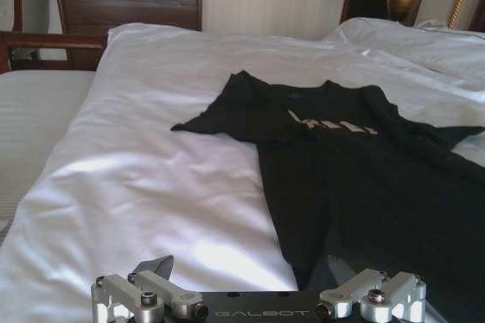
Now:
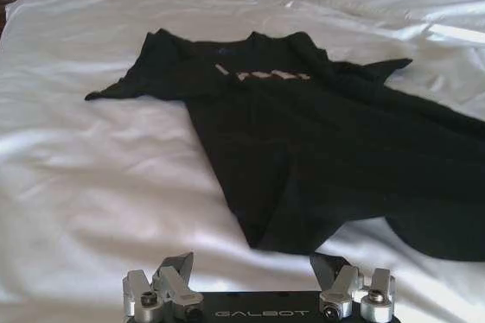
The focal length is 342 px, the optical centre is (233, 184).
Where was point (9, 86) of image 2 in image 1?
[109, 108]
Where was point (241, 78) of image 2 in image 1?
[310, 126]
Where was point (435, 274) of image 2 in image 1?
out of view
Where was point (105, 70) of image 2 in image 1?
[189, 103]
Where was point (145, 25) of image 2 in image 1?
[228, 62]
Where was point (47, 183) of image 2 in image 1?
[135, 202]
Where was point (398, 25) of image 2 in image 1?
[477, 86]
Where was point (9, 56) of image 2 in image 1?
[109, 80]
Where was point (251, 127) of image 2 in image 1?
[314, 177]
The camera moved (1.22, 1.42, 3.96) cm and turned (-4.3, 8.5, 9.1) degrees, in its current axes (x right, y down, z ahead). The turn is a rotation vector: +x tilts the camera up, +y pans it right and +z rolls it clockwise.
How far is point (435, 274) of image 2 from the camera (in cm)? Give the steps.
In image 1: out of view, so can't triangulate
Depth by eye ≈ 24.7 cm
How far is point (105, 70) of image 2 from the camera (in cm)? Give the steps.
In image 1: (189, 103)
Lens distortion: small
Without the rotation = (189, 103) rotated by (4.3, -8.5, -9.1) degrees = (119, 85)
Disparity in y = 85 - 70 = 15 px
Pixels from centre = 85 - 184 = -99 px
Depth = (focal length × move down - pixels from centre × move ahead) / disparity = (342 × 1.42 - (-99) × 3.96) / 15 = (485.64 - (-392.04)) / 15 = 877.68 / 15 = 58.5 cm
